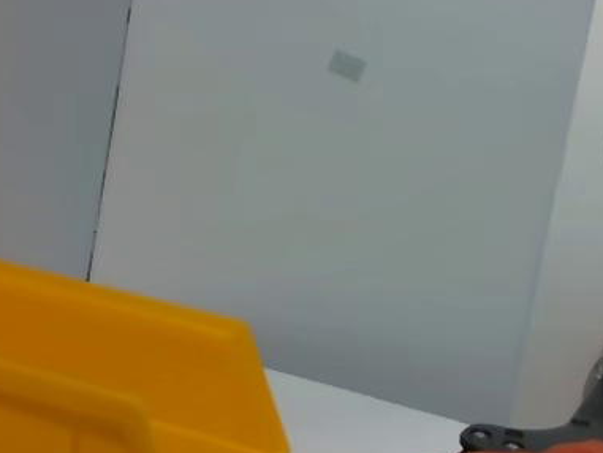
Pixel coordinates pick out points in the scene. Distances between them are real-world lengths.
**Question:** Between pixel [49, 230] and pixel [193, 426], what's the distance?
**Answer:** 33.2 centimetres

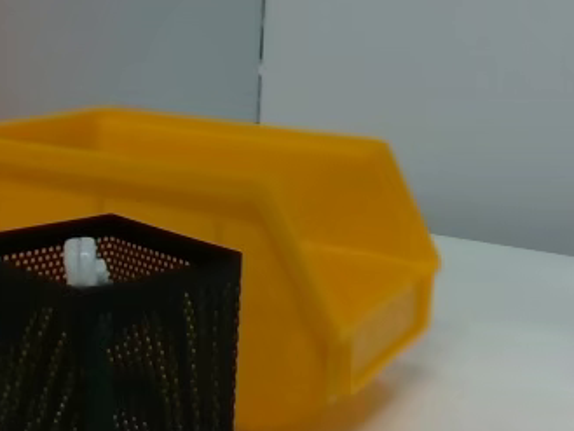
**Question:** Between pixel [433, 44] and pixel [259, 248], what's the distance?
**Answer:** 51.2 centimetres

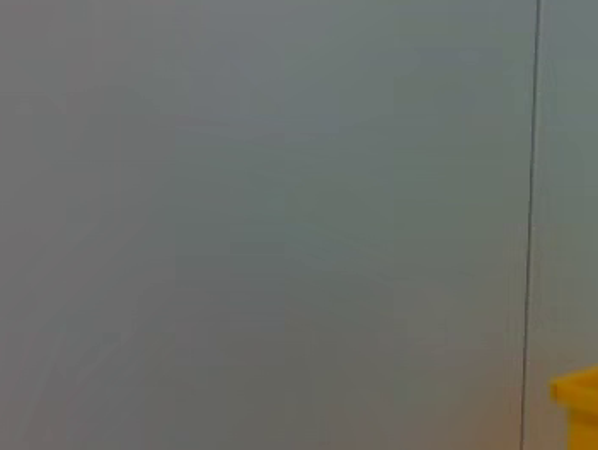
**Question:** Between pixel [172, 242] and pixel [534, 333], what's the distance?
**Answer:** 26.9 centimetres

